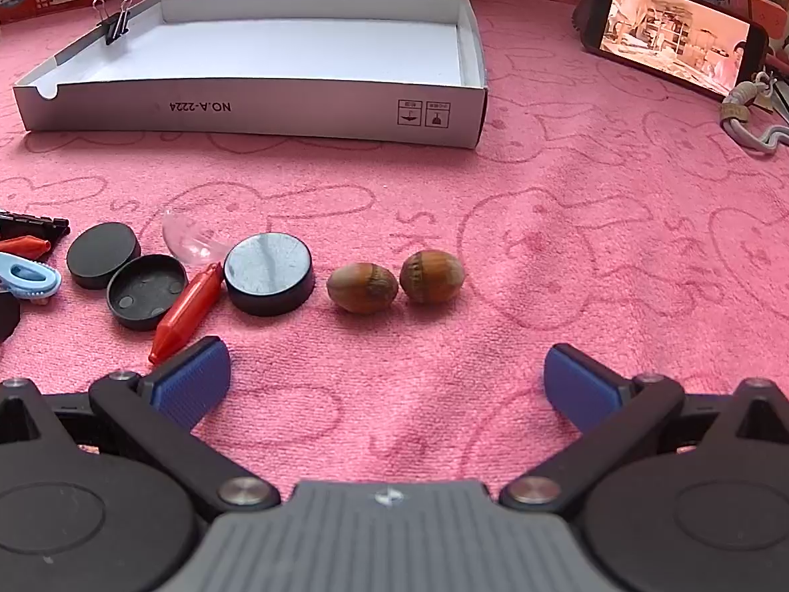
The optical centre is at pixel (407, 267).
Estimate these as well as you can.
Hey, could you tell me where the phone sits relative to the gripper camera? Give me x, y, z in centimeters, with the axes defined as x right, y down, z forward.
(26.6, -15.9, 35.1)

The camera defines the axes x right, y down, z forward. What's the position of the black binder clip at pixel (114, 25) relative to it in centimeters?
(-23.8, -17.5, 35.3)

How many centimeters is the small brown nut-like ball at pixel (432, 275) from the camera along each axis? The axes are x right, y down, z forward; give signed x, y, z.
(1.4, 1.6, 17.1)

